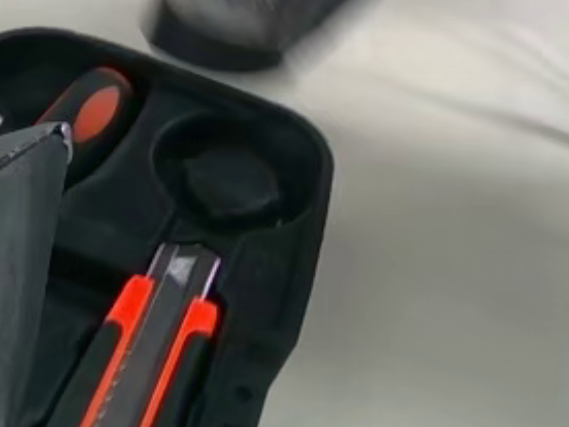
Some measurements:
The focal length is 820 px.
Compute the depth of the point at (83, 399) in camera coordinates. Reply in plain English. Around 8.2 inches.
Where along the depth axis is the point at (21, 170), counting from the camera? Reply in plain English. Roughly 3.5 inches.
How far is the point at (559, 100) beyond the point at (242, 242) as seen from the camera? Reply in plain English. by 5.2 inches
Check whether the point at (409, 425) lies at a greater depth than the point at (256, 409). yes
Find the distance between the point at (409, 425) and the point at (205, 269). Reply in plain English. Around 3.0 inches, point to point.
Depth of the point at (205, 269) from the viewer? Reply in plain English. About 9.7 inches from the camera.
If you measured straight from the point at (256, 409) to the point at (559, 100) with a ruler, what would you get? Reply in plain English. That's roughly 9.7 inches.
